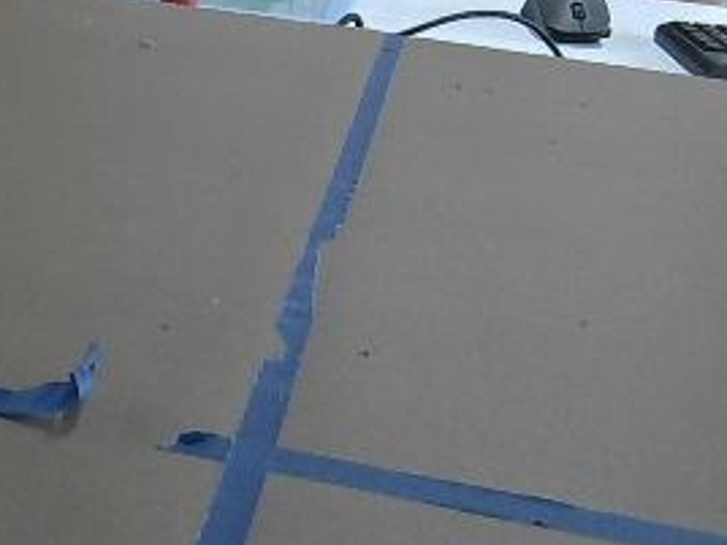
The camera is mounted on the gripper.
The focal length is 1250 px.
The distance between the lens and the spot at 372,421 is 12.4 inches.
The distance between the lens and the spot at 375,530 is 10.9 inches.
The distance between the lens and the spot at 33,511 is 10.3 inches.
The distance between the lens and the spot at 674,340 is 15.1 inches.
The distance between the lens and the spot at 549,402 is 13.3 inches.
The distance between the lens and the spot at 207,489 is 11.0 inches.
In camera coordinates, the spot at 61,429 has a depth of 11.4 inches.
